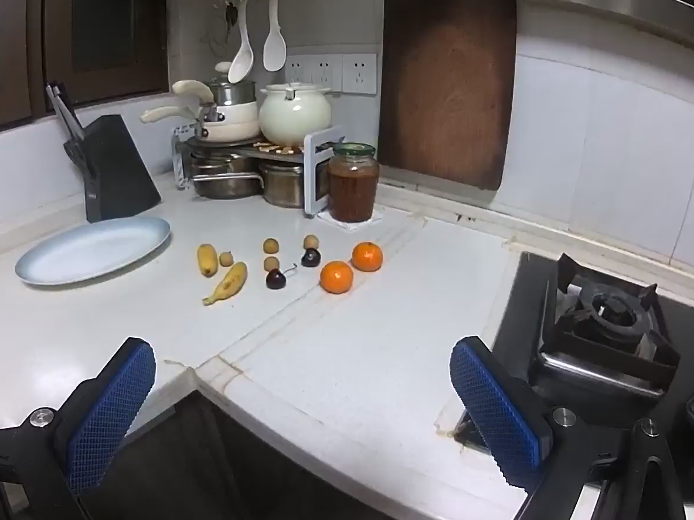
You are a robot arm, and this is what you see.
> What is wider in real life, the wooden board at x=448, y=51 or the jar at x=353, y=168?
wooden board
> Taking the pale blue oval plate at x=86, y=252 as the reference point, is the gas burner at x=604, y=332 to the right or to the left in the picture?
right
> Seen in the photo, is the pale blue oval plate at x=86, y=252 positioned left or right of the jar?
left
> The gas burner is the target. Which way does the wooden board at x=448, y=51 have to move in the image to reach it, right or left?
right
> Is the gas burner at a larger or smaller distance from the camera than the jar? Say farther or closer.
closer
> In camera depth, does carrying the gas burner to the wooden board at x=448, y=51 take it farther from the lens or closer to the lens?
farther
